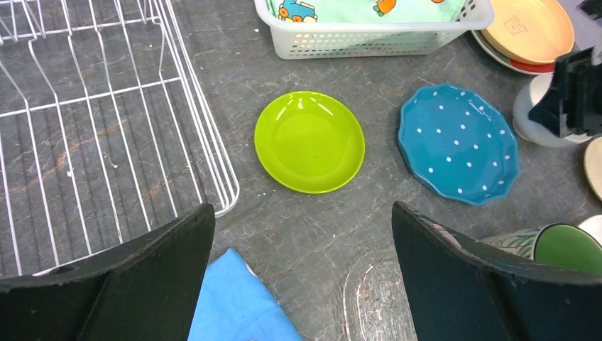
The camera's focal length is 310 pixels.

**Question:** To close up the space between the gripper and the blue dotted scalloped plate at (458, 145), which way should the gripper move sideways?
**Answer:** right

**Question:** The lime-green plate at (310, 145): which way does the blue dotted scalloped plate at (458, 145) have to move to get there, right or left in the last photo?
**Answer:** left

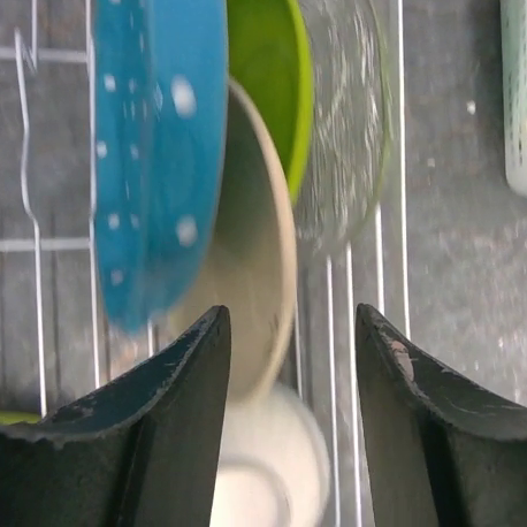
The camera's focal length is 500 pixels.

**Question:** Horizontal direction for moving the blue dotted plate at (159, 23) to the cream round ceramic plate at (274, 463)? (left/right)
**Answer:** right

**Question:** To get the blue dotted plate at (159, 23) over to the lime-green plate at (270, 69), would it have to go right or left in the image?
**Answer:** right

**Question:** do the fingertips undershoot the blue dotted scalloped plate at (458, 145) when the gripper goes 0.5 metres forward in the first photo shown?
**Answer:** no

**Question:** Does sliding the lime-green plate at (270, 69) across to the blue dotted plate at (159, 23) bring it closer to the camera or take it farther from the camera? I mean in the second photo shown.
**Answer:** closer

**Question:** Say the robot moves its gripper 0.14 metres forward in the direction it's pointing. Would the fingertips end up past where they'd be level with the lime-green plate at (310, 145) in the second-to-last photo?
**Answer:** no

